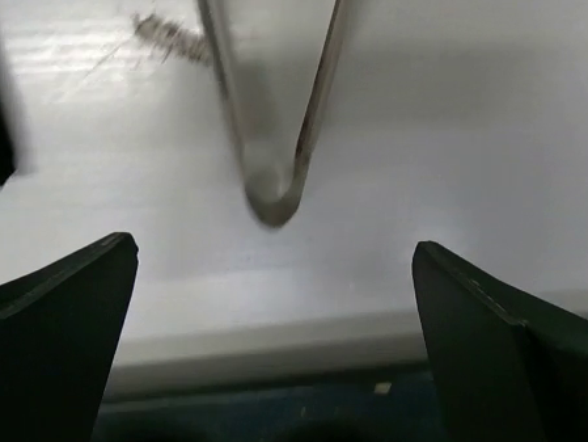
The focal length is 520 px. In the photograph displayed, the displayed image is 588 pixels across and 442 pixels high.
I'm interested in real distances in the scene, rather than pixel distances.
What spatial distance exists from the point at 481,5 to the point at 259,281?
137mm

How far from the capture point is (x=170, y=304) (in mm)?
223

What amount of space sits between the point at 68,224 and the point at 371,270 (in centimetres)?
12.6

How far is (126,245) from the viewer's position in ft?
0.49

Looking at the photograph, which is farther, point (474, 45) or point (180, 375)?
point (180, 375)

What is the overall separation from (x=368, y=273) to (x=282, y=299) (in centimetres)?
3.9

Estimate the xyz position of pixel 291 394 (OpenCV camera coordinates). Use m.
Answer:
(-0.001, 0.079, 0.240)

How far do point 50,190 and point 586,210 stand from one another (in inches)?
8.59

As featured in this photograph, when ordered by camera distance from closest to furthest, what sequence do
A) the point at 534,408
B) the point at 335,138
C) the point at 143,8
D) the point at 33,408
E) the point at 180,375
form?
the point at 534,408
the point at 33,408
the point at 143,8
the point at 335,138
the point at 180,375

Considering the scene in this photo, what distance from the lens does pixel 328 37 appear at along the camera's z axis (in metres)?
0.18

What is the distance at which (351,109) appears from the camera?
0.637 feet

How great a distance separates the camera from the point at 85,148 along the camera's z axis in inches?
7.72

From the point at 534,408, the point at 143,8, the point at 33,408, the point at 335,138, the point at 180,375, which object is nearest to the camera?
the point at 534,408

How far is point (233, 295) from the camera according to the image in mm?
222

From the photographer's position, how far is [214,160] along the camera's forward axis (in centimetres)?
20.0

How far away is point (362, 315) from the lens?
0.23 meters

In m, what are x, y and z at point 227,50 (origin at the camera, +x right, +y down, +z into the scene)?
(-0.024, -0.062, 0.184)

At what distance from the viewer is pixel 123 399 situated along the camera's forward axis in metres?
0.24

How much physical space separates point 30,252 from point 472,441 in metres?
0.18

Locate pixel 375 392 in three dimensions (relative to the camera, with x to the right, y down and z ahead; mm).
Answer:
(38, 79, 243)

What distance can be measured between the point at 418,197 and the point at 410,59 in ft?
0.18

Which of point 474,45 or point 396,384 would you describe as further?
point 396,384

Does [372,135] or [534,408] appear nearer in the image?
[534,408]
